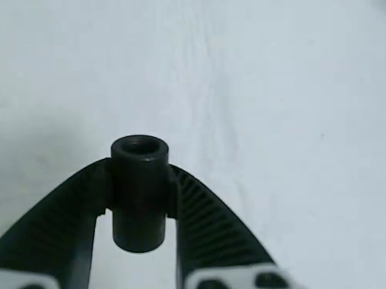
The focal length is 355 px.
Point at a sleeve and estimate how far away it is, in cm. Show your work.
Location: (140, 203)
Endpoints: (141, 135), (141, 252)
Size in pixels = 252 - 135 = 117 px
Real size ≈ 4.4 cm
Distance = focal length * real size / size in pixels = 355 * 4.4 / 117 = 13.4 cm
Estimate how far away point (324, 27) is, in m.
0.216
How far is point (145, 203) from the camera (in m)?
0.126
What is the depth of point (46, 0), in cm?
22.1
